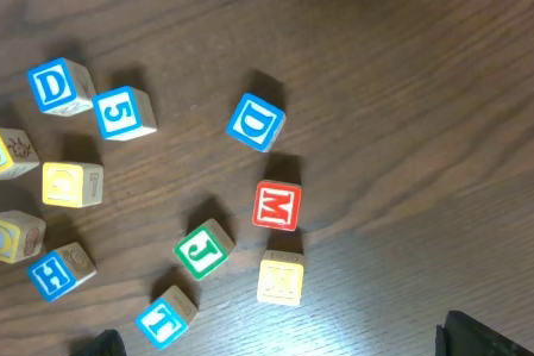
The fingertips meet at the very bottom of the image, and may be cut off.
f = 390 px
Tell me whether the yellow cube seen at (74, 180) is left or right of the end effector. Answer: left
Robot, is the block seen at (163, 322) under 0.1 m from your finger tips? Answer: no
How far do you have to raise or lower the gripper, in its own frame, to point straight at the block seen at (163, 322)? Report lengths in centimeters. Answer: down by 12.0 cm
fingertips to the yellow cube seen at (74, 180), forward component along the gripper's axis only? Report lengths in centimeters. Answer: 18.7 cm
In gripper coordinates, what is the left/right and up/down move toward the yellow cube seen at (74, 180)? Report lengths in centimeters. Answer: left by 14.3 cm, then down by 2.2 cm
